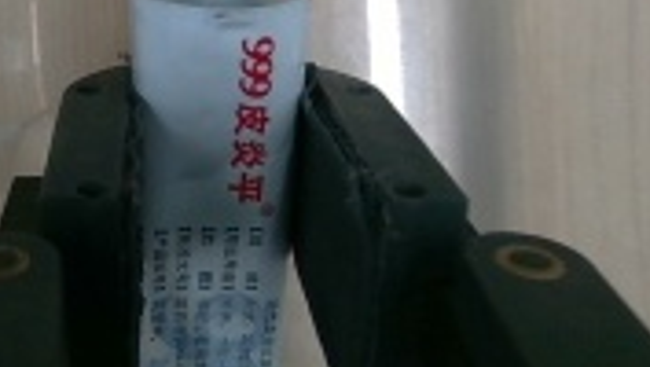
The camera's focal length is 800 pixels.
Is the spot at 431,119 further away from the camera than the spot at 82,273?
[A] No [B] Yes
B
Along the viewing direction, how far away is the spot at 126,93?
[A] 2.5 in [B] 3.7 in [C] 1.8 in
B
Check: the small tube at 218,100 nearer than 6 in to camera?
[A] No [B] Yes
B
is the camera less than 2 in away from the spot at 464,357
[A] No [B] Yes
A
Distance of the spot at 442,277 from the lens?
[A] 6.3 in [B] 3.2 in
B
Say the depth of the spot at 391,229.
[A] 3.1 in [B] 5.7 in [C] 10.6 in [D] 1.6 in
A
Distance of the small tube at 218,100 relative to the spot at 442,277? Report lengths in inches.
1.2 in.
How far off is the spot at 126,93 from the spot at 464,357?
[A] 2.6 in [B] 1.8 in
B
